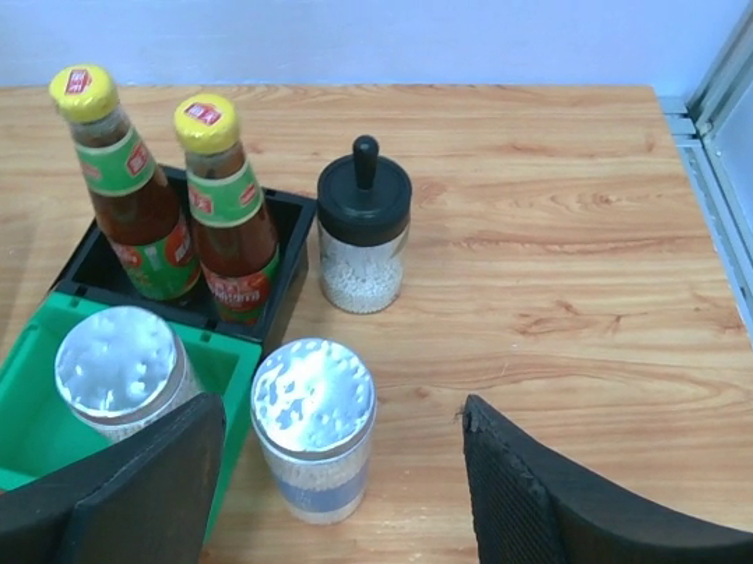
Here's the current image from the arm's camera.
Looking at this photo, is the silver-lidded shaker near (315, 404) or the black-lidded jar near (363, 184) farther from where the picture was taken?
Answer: the black-lidded jar
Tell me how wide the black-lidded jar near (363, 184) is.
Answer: 0.057 m
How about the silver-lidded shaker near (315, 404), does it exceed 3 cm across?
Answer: yes
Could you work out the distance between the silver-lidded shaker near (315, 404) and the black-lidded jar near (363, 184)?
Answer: 0.169 m
